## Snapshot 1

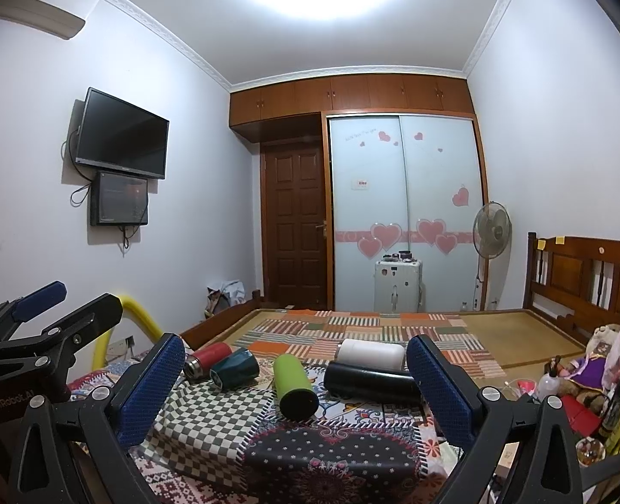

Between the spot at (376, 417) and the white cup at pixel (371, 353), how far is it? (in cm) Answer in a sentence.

The actual distance between the white cup at pixel (371, 353) and the spot at (376, 417) is close to 13.5 centimeters.

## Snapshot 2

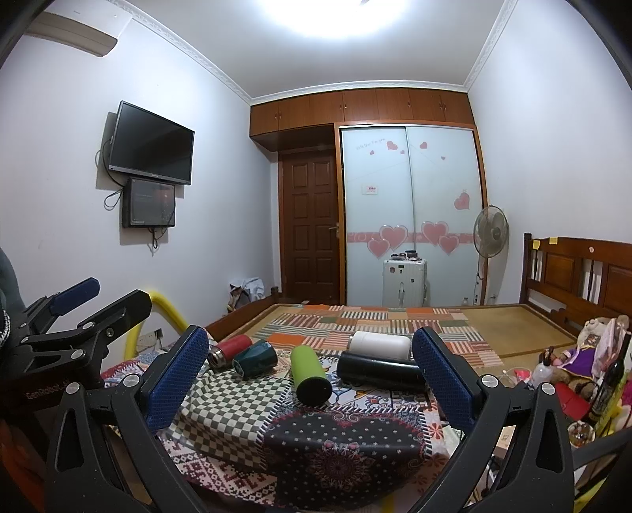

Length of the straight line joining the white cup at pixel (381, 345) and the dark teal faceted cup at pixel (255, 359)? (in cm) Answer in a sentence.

The distance from the white cup at pixel (381, 345) to the dark teal faceted cup at pixel (255, 359) is 27.4 centimeters.

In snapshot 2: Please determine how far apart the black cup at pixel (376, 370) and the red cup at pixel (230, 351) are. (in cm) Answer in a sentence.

The black cup at pixel (376, 370) and the red cup at pixel (230, 351) are 33.8 centimeters apart.

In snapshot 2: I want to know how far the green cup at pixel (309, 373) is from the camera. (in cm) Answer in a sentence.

The scene depth at the green cup at pixel (309, 373) is 40.3 centimeters.

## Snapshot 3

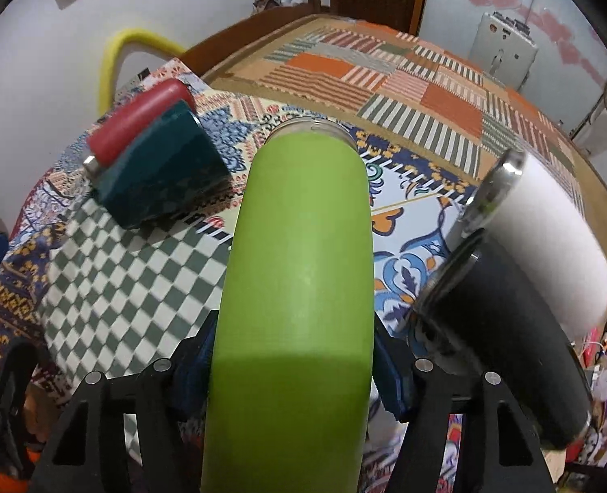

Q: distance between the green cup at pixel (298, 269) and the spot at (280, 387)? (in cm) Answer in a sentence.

The green cup at pixel (298, 269) and the spot at (280, 387) are 4.0 centimeters apart.

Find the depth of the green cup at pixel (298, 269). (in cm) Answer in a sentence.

The estimated depth of the green cup at pixel (298, 269) from the camera is 8.6 centimeters.

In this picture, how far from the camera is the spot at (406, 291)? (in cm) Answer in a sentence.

Relative to the camera, the spot at (406, 291) sits at a depth of 15.3 centimeters.

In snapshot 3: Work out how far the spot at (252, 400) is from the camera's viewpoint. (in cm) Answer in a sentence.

The spot at (252, 400) has a depth from the camera of 6.7 centimeters.

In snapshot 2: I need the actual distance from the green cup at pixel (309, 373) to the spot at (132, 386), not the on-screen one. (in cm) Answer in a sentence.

A string stretched from the green cup at pixel (309, 373) to the spot at (132, 386) would measure 37.8 centimeters.

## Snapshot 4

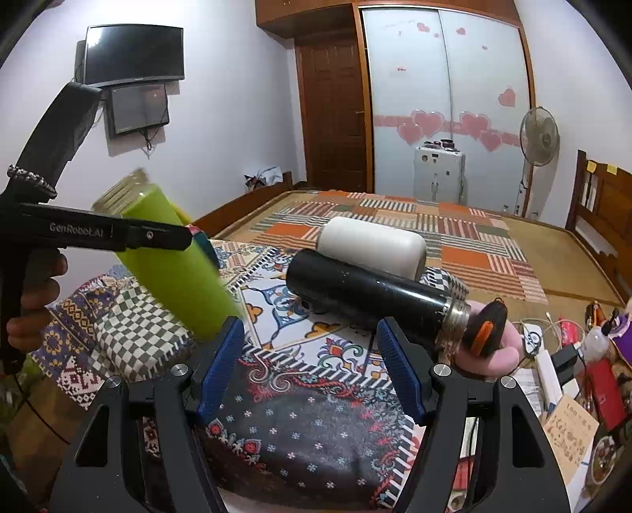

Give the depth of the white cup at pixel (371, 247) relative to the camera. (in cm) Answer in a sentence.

Seen from the camera, the white cup at pixel (371, 247) lies at a depth of 28.0 centimeters.

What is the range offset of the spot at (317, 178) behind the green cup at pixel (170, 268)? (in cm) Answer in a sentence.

Behind the green cup at pixel (170, 268), at a greater camera distance, sits the spot at (317, 178), by 278.0 centimeters.

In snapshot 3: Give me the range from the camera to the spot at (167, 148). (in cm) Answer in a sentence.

Judging by eye, the spot at (167, 148) is 12.5 centimeters from the camera.

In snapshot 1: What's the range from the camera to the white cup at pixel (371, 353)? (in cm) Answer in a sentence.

The z-distance from the camera to the white cup at pixel (371, 353) is 48.7 centimeters.

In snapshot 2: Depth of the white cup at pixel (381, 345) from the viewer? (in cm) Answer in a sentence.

The white cup at pixel (381, 345) appears at a camera distance of 48.7 centimeters.

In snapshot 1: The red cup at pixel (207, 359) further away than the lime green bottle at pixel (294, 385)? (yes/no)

yes

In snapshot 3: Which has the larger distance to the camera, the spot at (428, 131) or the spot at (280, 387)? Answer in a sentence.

Looking at the spot at (428, 131) and the spot at (280, 387), the one further back is the spot at (428, 131).

